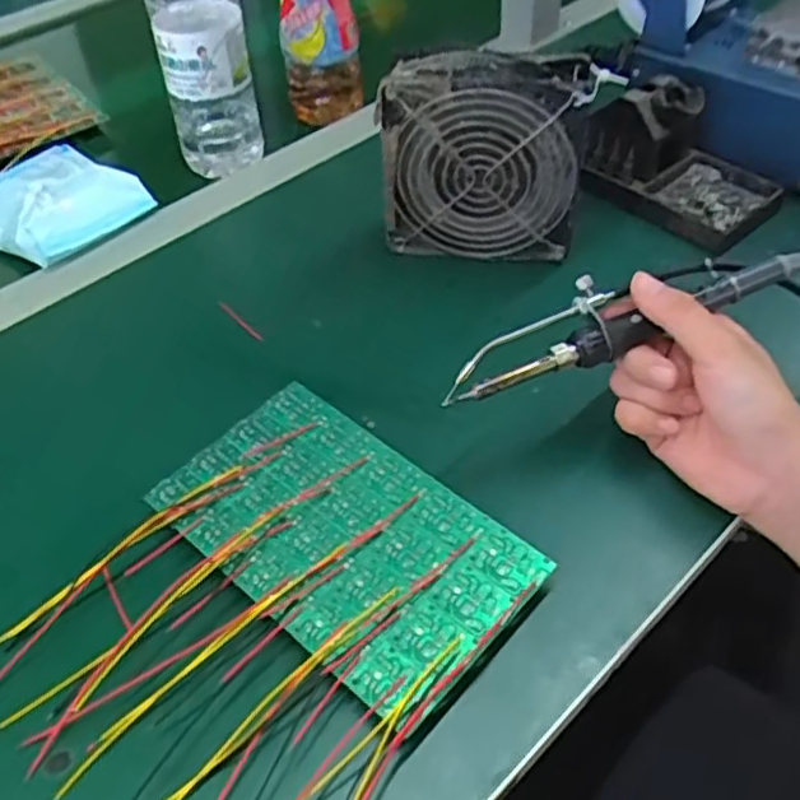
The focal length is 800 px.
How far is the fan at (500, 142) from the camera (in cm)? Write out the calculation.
Edge pixels: (378, 86), (626, 86)
Real size ≈ 15.5 cm
Apparent size = 626 − 378 = 248 px
Depth = focal length × real size ÷ apparent size = 800 × 15.5 ÷ 248 = 50.0 cm
